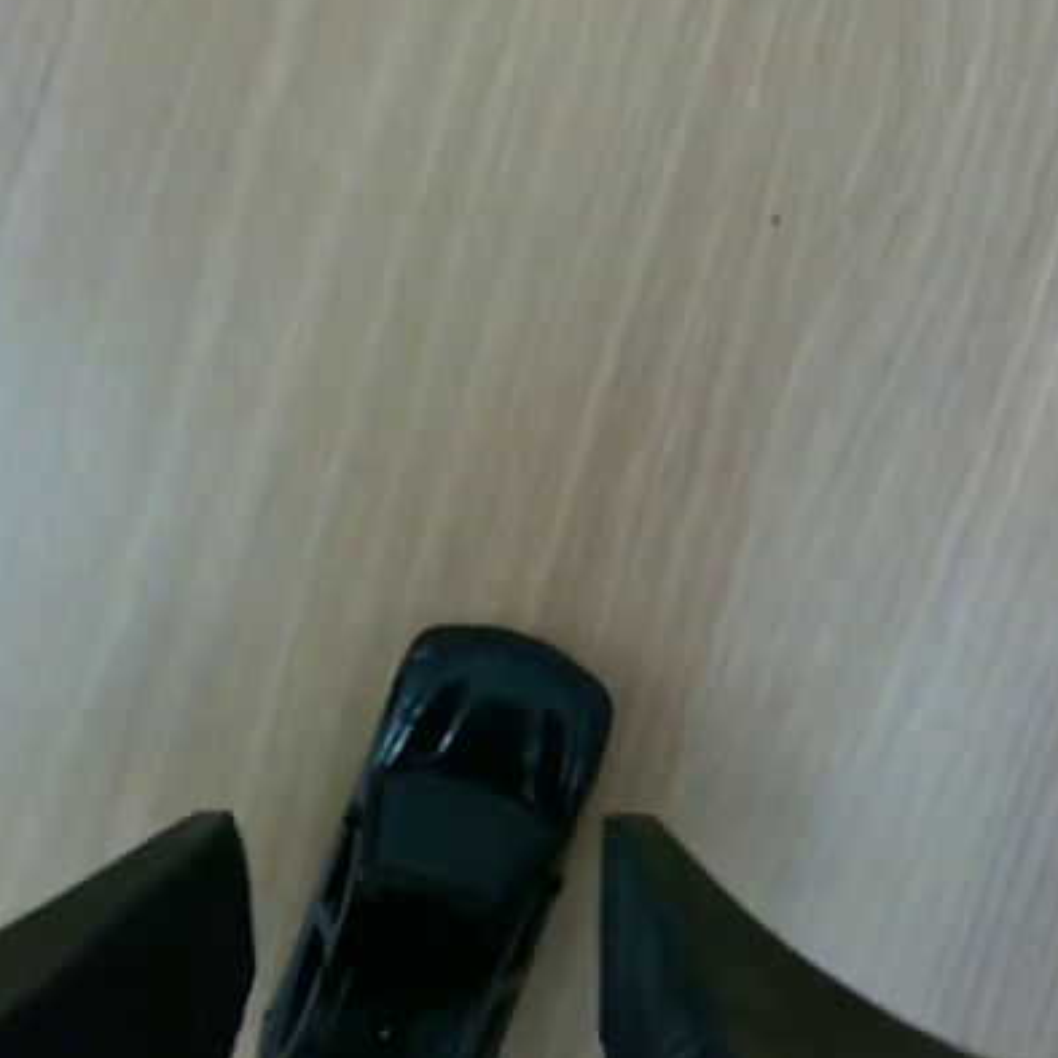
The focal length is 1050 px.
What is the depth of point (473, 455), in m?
0.140
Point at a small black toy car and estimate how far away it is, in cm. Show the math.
Location: (439, 884)
Edges: (325, 866), (536, 947)
Size in the image = √((536 - 325)² + (947 - 866)²) = 226 px
Physical size ≈ 2.7 cm
Depth = focal length · physical size / size in the image = 1050 · 2.7 / 226 = 12.5 cm
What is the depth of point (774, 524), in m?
0.141
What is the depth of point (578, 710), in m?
0.128
